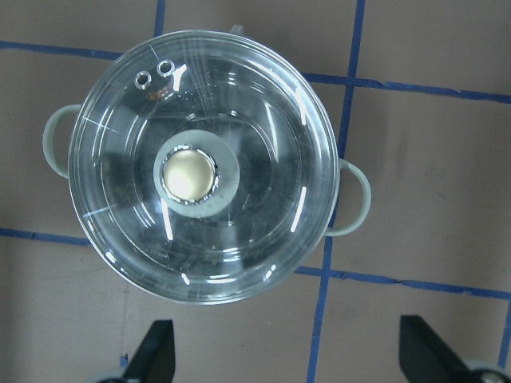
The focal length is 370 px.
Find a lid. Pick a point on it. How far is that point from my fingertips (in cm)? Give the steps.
Where the fingertips would meet: pixel (284, 325), depth ≈ 16.0 cm
Lid: pixel (204, 175), depth ≈ 27.3 cm
Ahead = object depth − fingertip depth = 27.3 − 16.0 = 11.3 cm
Right of the fingertips ≈ -5.0 cm
Down from the fingertips ≈ -7.0 cm
Straight-line distance = √(ahead² + right² + down²) = √(11.3² + (-5.0)² + (-7.0)²) = 14.2 cm
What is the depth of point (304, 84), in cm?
32.5
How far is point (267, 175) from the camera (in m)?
0.421
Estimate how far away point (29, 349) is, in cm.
49.9
